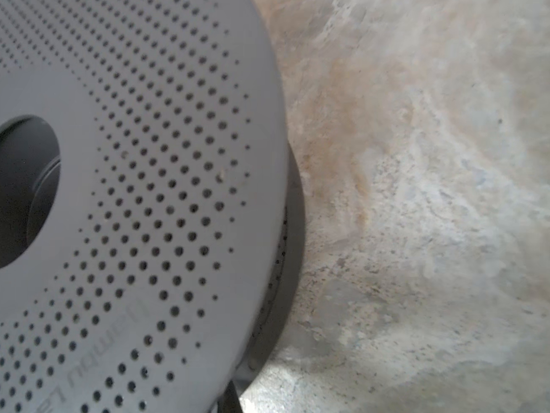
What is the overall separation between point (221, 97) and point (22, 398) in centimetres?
9.3

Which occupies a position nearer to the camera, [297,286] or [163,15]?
[163,15]

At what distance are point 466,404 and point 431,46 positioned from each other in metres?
0.122

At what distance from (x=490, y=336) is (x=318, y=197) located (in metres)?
0.072

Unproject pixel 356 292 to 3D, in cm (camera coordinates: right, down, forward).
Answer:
(3.1, 3.3, 12.1)

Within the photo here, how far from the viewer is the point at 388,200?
0.410 ft

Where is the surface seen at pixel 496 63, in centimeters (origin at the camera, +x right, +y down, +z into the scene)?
(7.5, -4.6, 12.4)

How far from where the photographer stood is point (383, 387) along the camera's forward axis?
0.112m

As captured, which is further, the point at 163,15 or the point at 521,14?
the point at 521,14

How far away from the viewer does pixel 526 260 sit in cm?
11.0

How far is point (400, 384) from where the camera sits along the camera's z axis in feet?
0.363

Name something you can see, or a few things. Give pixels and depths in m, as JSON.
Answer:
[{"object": "top flange", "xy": [70, 208], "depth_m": 0.076}]

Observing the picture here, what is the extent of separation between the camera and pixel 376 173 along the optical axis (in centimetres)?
12.8

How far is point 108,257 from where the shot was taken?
0.222 ft

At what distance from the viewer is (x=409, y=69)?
133 mm

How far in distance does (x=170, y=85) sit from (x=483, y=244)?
0.115 m

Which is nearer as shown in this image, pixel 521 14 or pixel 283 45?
pixel 521 14

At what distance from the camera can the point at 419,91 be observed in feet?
0.427
